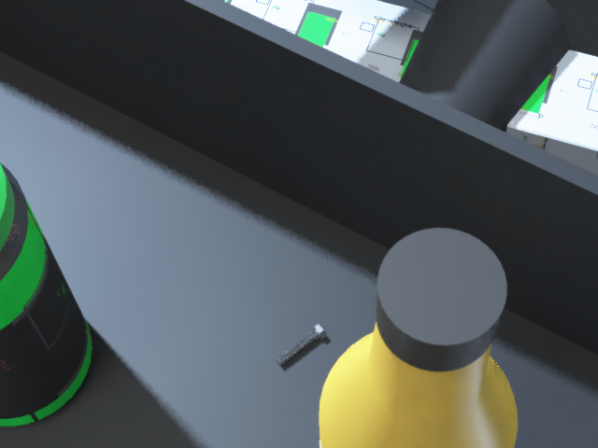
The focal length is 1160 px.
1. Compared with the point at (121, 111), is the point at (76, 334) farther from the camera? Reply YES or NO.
NO.
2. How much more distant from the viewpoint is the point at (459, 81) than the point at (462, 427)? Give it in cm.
~18.5 cm.
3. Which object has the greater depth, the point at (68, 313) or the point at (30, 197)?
The point at (30, 197).
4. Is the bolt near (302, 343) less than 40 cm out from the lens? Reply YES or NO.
NO.
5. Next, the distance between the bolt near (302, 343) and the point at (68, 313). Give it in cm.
~10.4 cm.
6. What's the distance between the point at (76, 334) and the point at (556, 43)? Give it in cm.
~24.6 cm.
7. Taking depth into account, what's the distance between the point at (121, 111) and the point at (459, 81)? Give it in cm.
~17.1 cm.
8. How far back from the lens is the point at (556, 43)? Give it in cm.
~51.9 cm.
